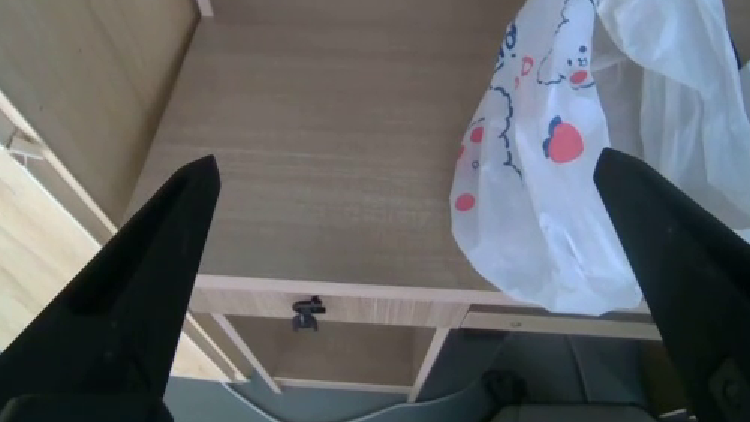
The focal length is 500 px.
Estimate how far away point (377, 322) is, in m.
0.541
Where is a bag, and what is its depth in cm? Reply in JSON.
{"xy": [630, 68], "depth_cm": 51.3}
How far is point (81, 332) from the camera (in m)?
0.079
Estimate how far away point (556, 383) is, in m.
1.050
